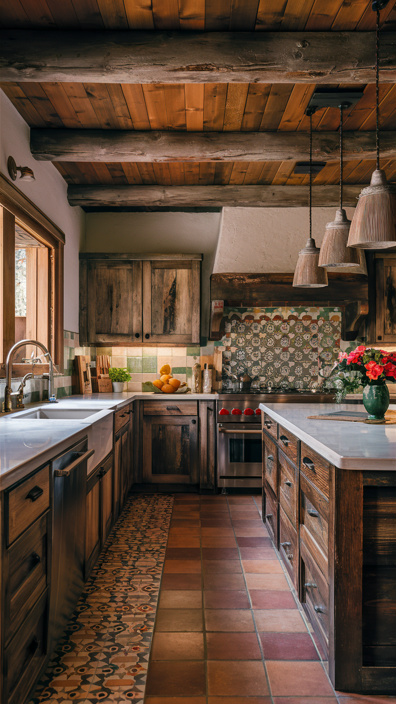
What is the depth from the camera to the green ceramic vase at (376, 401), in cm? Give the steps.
Opposite edges: (376, 384), (376, 419)
Physical size across the line of sight: about 16.9 cm
Apparent size = 419 - 384 = 35 px
Focal length: about 460 px
Depth = focal length * physical size / apparent size = 460 * 16.9 / 35 = 222.1 cm
